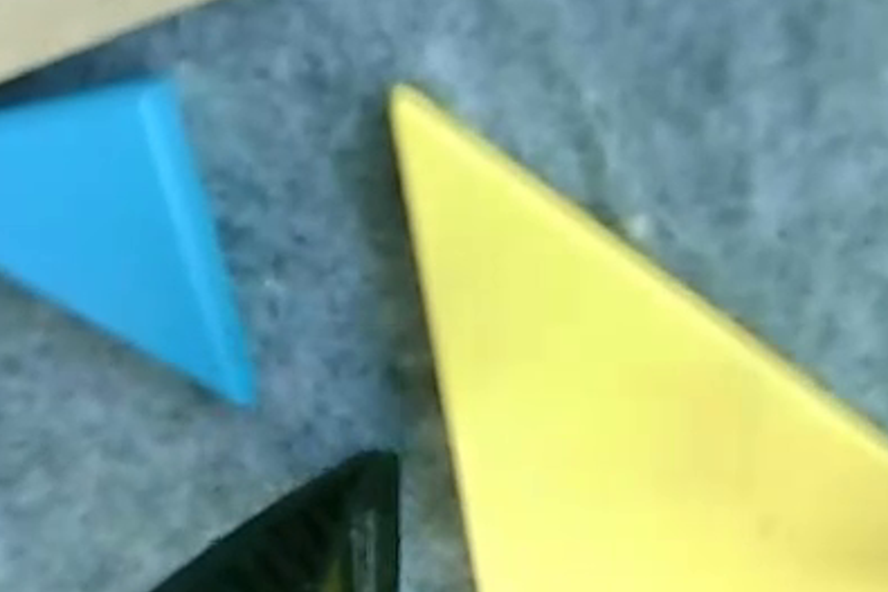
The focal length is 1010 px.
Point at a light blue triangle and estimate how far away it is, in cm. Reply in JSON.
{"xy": [77, 212], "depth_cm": 9.5}
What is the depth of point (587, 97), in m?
0.103
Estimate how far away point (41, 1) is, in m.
0.090
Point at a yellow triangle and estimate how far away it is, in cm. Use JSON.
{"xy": [641, 404], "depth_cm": 10.4}
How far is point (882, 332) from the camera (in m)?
0.114
